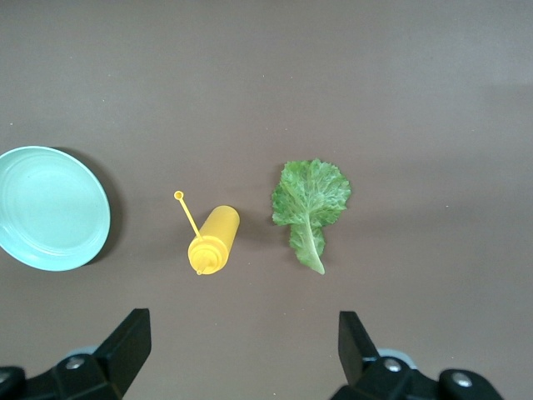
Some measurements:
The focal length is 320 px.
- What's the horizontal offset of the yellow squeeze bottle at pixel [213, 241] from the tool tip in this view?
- 50 millimeters to the left
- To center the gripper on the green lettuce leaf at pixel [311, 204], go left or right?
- Right
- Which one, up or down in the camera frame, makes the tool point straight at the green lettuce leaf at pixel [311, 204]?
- Up
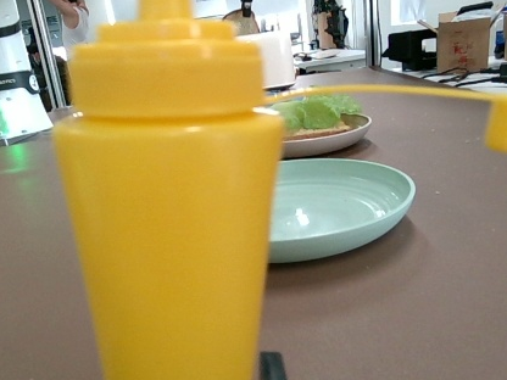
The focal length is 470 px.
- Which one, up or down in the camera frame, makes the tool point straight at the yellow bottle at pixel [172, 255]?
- Up
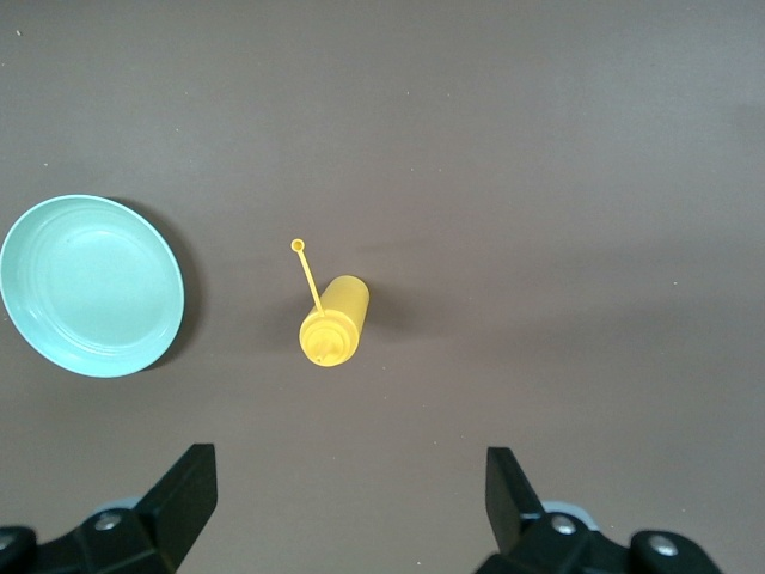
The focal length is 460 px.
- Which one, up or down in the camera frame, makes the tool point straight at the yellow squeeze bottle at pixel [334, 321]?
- Up
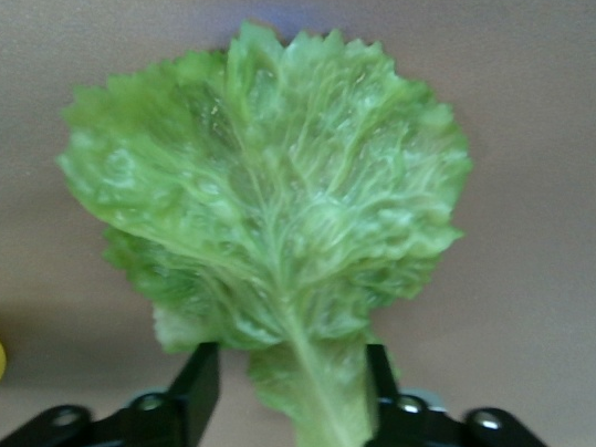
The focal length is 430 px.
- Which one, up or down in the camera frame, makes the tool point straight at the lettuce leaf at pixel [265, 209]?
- Up
